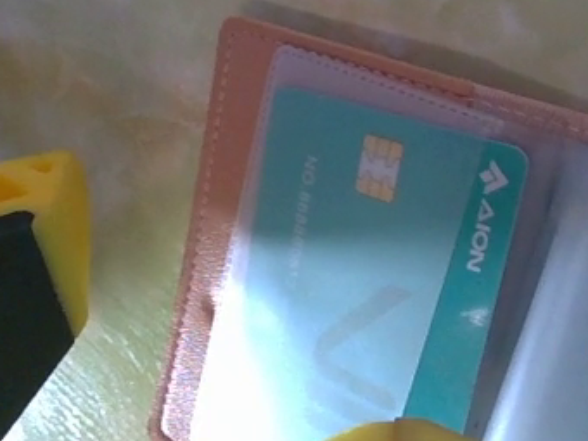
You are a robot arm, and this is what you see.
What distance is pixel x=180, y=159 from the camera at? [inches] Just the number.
6.5
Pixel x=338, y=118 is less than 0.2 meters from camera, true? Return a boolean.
true
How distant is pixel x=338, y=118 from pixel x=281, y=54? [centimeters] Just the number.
2.0
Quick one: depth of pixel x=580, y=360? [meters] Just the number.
0.109
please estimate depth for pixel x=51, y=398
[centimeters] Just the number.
20.8
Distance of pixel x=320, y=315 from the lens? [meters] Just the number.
0.143
